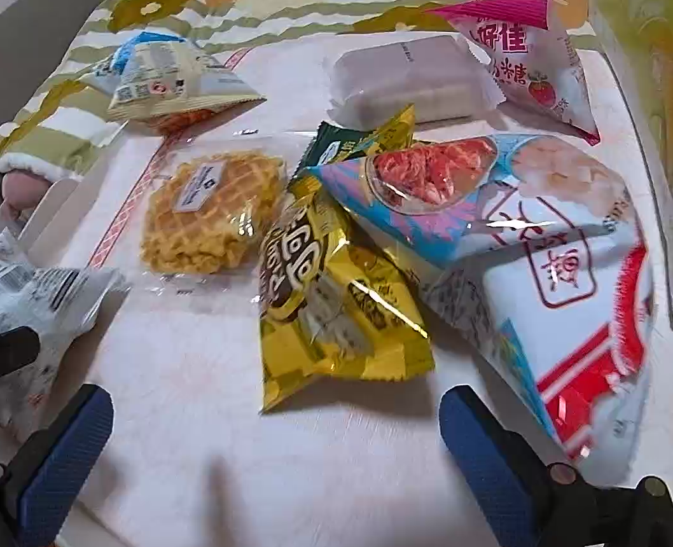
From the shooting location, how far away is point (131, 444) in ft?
0.515

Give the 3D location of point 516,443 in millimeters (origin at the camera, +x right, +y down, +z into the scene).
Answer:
(45, 40, 82)

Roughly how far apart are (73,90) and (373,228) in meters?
0.957

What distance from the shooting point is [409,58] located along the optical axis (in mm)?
209

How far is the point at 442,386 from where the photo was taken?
145 millimetres

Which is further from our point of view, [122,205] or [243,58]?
[243,58]

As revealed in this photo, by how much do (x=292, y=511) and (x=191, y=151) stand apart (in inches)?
9.58

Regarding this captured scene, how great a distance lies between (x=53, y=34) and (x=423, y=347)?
4.693 feet

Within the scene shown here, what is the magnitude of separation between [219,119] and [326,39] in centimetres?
13.1

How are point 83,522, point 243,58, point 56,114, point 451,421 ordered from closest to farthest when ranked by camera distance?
point 451,421, point 83,522, point 243,58, point 56,114

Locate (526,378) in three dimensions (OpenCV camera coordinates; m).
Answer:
(0.048, 0.025, 0.087)

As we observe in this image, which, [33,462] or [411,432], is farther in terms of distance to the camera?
[411,432]

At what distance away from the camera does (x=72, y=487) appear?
68mm

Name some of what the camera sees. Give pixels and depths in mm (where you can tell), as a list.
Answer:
- shiny blue-and-red bag [527,251]: 94 mm
- glossy yellow foil packet [330,302]: 127 mm
- clear-wrapped waffle [209,213]

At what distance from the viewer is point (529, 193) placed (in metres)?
0.095

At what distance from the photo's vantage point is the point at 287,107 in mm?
262

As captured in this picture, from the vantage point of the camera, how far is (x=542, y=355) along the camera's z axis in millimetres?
84

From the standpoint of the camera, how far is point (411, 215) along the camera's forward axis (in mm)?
106
